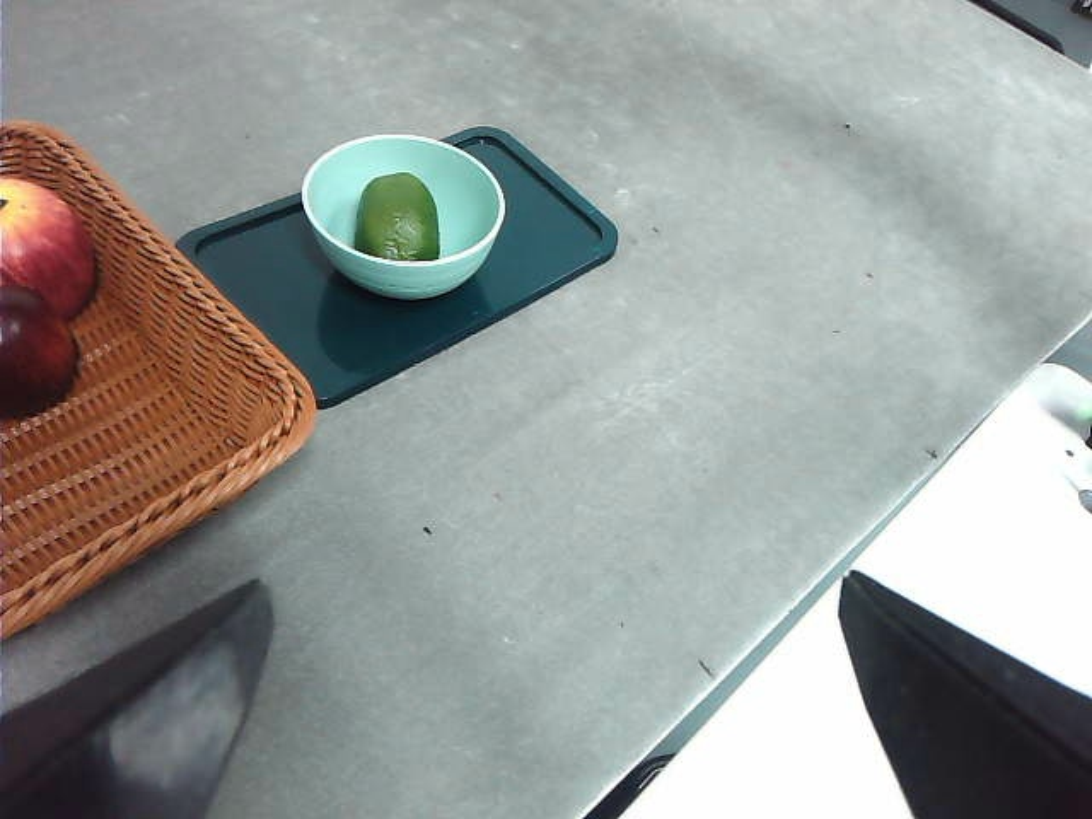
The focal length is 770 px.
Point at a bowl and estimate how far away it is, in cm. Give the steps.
Pixel: (406, 280)
Endpoints: (307, 216), (504, 216)
Size in pixels = 504 - 307 = 197 px
Real size ≈ 12.0 cm
Depth = focal length × real size / size in pixels = 770 × 12.0 / 197 = 46.9 cm
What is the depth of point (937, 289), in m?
0.597
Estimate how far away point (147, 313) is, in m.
0.429
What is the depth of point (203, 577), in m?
0.379
